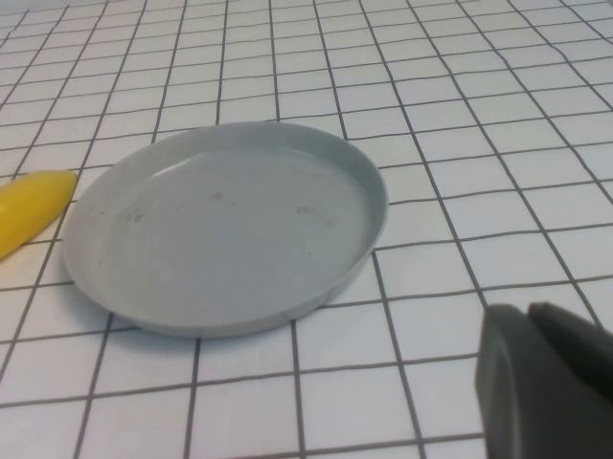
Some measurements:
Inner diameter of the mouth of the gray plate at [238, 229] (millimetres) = 183
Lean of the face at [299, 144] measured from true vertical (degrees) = 39
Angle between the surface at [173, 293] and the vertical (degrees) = 89
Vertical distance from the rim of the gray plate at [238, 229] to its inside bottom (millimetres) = 15
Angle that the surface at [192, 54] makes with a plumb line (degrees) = 90
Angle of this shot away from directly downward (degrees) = 49
